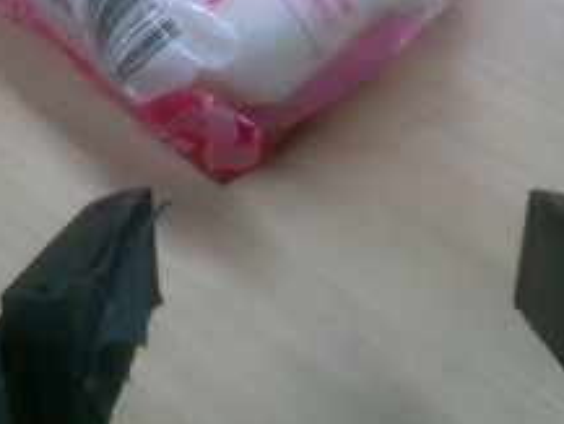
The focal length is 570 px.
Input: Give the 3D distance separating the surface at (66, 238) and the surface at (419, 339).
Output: approximately 0.097 metres
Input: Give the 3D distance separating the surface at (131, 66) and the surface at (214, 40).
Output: approximately 0.021 metres
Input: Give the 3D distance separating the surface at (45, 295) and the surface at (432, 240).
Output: approximately 0.118 metres
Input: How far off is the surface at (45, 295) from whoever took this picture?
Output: approximately 0.065 metres
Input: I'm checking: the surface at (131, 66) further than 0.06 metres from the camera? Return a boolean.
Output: true
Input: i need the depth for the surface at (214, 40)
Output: approximately 0.133 metres
